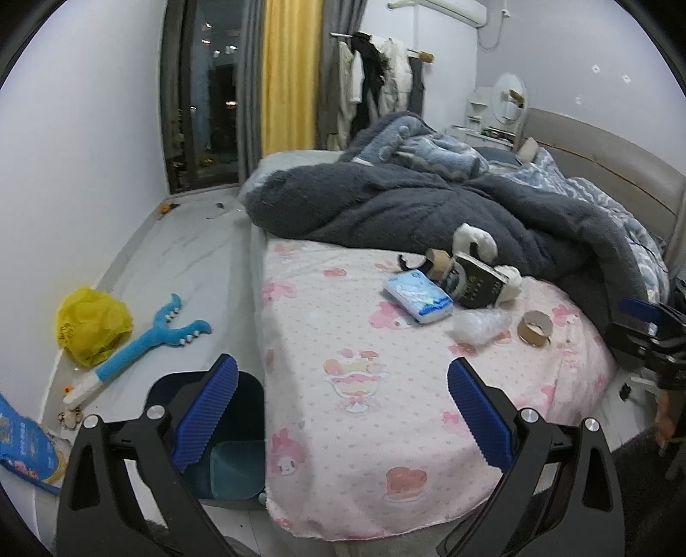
Is there a dark blue bin in view? Return a boolean.
True
